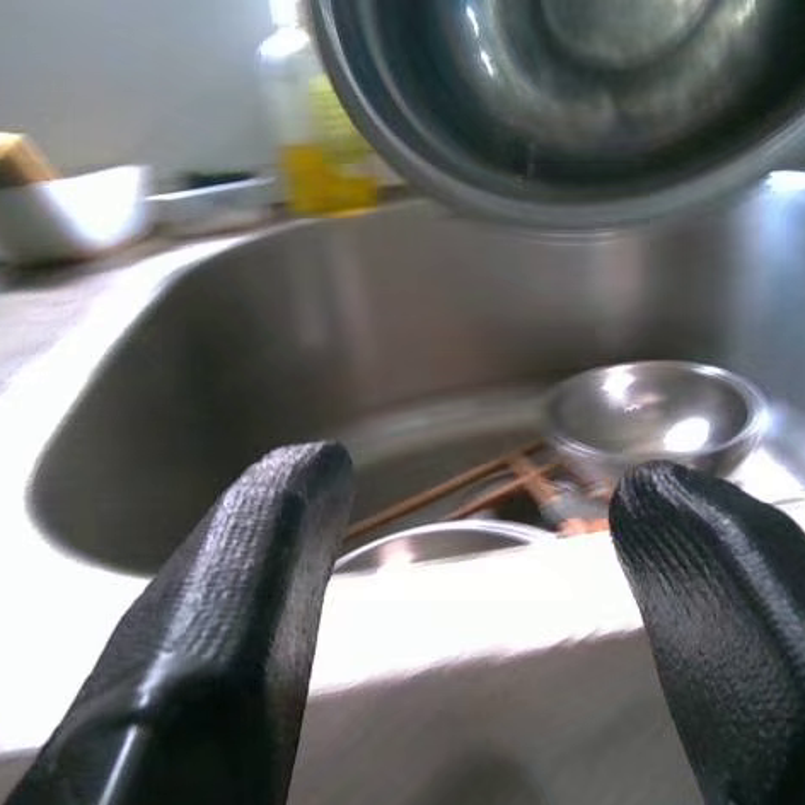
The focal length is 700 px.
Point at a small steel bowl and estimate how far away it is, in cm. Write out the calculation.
Pixel: (698, 416)
Endpoints: (545, 430), (766, 411)
Apparent span = sqrt((766 - 545)**2 + (430 - 411)**2) = 222 px
Physical span ~ 14.9 cm
Depth = focal length * physical span / apparent span = 700 * 14.9 / 222 = 47.0 cm
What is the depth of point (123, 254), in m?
0.504
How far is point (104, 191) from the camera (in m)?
0.483
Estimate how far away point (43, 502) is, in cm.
21.3
